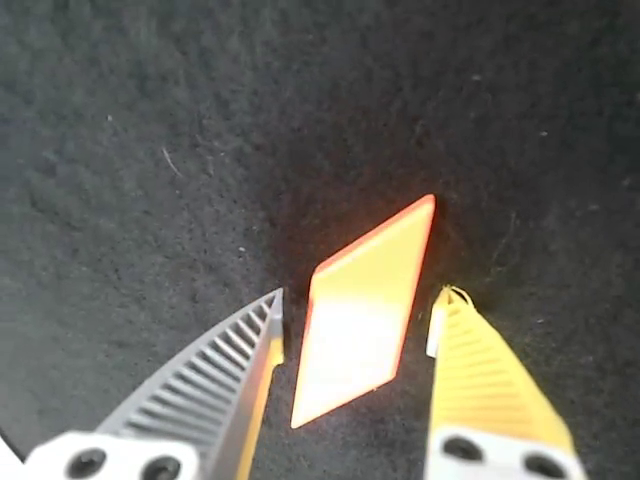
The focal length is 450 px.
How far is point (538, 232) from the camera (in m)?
0.106
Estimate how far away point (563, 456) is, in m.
0.071
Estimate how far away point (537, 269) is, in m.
0.110
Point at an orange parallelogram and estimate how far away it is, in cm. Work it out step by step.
Pixel: (375, 264)
Opposite edges: (309, 298), (408, 321)
Size in the image = sqrt((408 - 309)^2 + (321 - 298)^2) = 102 px
Real size: about 2.7 cm
Distance = focal length * real size / size in the image = 450 * 2.7 / 102 = 11.9 cm
